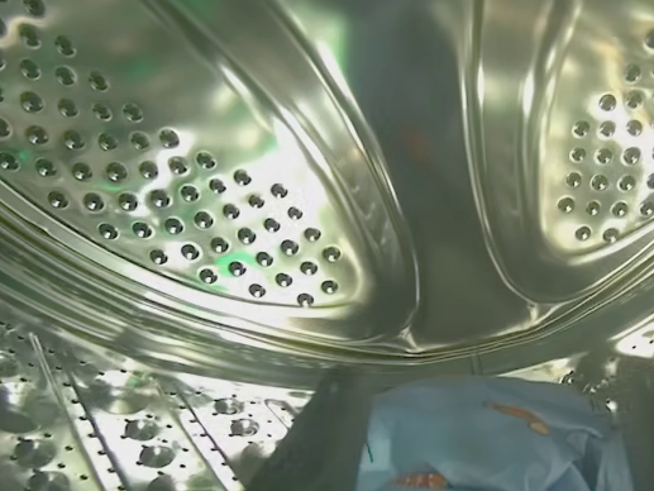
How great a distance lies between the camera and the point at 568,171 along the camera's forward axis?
0.321 metres

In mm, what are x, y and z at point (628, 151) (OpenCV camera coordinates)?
(158, -52, 310)

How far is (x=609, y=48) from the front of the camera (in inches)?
11.27

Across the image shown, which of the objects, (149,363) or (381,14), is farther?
(149,363)

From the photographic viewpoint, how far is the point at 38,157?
1.201 ft

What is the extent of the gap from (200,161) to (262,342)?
0.112 metres

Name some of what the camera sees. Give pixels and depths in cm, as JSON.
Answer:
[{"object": "steel drum", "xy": [80, 117], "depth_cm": 35.3}]

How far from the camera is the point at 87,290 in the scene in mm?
394

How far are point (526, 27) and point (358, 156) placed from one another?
10.6 centimetres

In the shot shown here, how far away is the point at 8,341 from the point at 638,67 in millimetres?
337

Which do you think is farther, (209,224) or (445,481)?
(209,224)

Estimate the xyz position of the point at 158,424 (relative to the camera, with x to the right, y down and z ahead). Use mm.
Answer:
(-82, 91, 345)

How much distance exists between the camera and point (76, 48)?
1.096ft

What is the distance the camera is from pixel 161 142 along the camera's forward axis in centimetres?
35.4

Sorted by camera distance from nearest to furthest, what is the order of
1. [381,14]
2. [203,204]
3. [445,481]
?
[445,481], [381,14], [203,204]

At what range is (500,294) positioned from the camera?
360 mm

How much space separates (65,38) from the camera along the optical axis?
332mm

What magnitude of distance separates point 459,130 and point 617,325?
15.0 cm
